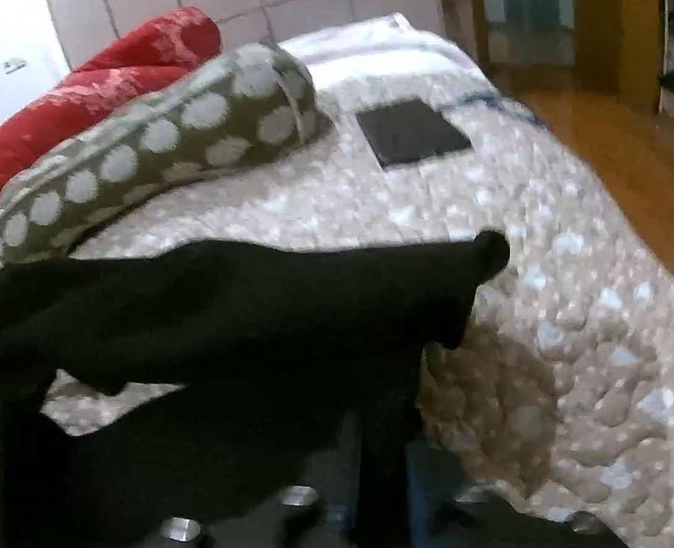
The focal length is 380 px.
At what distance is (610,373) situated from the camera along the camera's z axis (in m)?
0.117

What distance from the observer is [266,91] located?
302 mm

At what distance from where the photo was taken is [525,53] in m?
2.412

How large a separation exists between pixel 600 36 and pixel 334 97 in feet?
8.803

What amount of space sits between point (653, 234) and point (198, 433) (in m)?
1.310

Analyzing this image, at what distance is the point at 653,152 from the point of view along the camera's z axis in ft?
4.107

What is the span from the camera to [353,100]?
1.449 feet

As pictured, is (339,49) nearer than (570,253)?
No

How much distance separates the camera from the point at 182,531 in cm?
6.0

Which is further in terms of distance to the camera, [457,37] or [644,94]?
[457,37]

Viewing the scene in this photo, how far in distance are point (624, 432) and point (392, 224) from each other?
160 millimetres

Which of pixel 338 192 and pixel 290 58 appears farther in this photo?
pixel 290 58

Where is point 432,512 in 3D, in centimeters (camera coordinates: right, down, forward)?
(2.0, 5.0, 6.7)

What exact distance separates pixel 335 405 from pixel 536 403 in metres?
0.076

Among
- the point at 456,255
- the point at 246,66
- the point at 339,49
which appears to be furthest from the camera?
the point at 339,49

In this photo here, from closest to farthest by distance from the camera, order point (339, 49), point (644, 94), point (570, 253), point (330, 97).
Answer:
point (570, 253) < point (330, 97) < point (339, 49) < point (644, 94)

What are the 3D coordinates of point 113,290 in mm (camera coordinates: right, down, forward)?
(-123, 5, 183)

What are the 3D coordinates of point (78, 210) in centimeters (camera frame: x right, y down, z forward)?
(-26.5, -7.4, 32.2)

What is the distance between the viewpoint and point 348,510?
0.227ft

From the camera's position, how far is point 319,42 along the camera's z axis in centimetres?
97.1

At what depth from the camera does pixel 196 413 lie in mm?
152

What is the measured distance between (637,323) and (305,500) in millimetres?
155

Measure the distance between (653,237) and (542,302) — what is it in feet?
3.835
